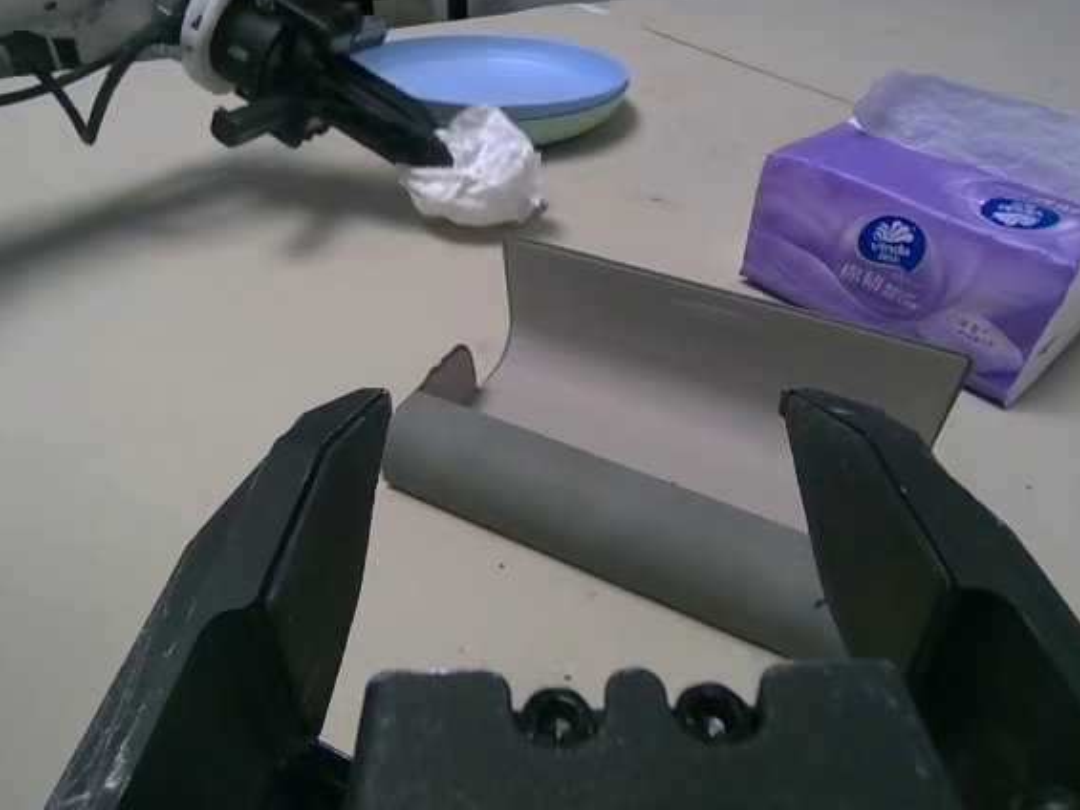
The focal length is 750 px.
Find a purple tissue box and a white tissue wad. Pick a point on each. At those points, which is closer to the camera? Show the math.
Purple tissue box: pixel (882, 235), depth ≈ 29.3 cm
White tissue wad: pixel (490, 188), depth ≈ 35.6 cm
Comparison: 29.3 < 35.6
Closer: purple tissue box
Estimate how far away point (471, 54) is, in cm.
58.6
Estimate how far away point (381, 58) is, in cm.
54.3
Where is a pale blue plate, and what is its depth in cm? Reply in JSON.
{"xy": [538, 79], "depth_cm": 56.9}
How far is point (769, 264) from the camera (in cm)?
33.4
